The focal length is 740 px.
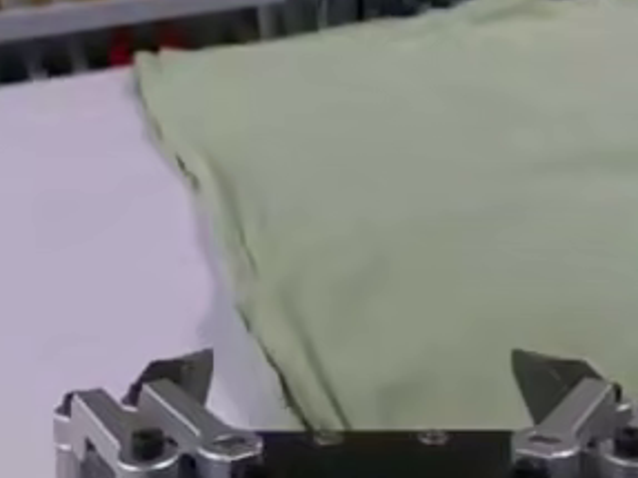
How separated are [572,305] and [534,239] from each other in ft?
0.17

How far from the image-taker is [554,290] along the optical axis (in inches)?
12.28

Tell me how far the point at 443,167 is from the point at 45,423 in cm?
24.6

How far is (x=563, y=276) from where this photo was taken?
32.1 cm

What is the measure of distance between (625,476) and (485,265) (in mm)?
174

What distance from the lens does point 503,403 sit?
27.5cm

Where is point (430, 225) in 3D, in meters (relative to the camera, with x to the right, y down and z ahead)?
(0.055, -0.007, 0.363)

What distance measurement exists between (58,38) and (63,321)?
3.226 ft

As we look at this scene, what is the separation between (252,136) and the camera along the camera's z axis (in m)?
0.46

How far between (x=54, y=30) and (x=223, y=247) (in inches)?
32.00

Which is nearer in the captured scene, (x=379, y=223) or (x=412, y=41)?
(x=379, y=223)

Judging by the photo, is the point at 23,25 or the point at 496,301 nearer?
the point at 496,301

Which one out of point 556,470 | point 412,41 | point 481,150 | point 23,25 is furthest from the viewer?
point 23,25

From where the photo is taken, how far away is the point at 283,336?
0.962 ft

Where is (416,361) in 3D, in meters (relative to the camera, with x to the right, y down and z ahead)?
(0.037, 0.046, 0.281)

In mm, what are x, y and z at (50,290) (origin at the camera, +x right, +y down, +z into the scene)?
(-123, 23, 338)

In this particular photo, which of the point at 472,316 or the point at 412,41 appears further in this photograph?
the point at 412,41

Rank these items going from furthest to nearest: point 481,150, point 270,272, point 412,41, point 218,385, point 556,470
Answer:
point 412,41 > point 481,150 > point 270,272 > point 218,385 > point 556,470

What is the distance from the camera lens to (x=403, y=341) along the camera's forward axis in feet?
0.96

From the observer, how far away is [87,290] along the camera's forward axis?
337 millimetres

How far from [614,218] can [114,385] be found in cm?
24.3

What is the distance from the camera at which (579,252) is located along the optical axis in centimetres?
33.5

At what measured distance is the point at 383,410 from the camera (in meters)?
0.26
